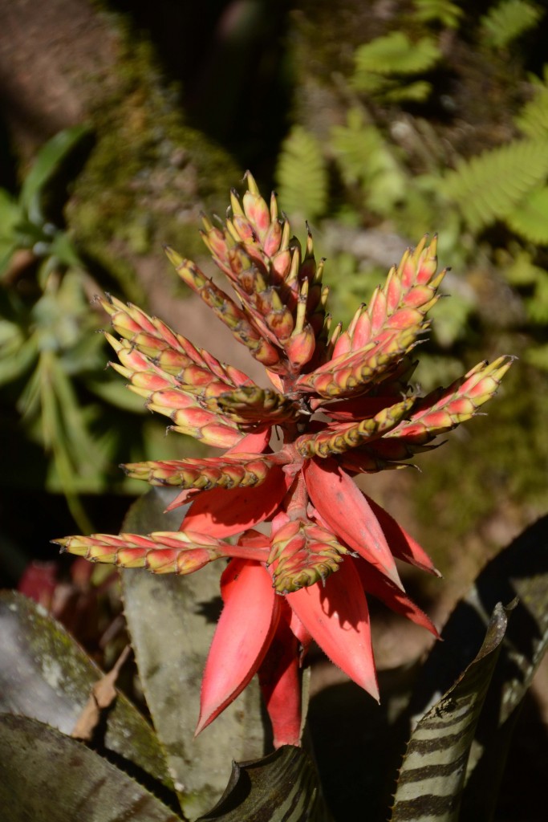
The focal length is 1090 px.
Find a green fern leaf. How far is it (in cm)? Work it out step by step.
Location: (368, 163)
Edges: (347, 114), (392, 208)
Size in pixels = √((392 − 347)² + (208 − 114)²) = 104 px
Actual size ≈ 6.5 cm
Depth = focal length × actual size ÷ size in pixels = 1090 × 6.5 ÷ 104 = 68.1 cm
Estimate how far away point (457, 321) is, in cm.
64.2
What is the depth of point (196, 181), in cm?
66.6
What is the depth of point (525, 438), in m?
0.63
